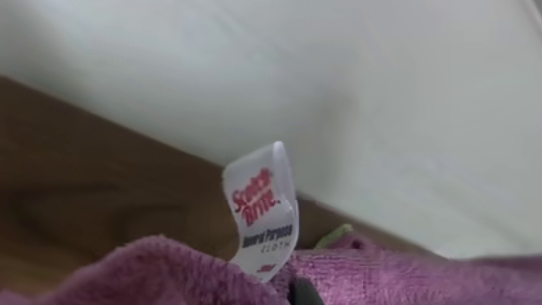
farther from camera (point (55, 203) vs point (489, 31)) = Point (489, 31).
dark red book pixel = Can't see any dark red book.
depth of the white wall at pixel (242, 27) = 16.1 in.
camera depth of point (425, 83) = 19.7 in.
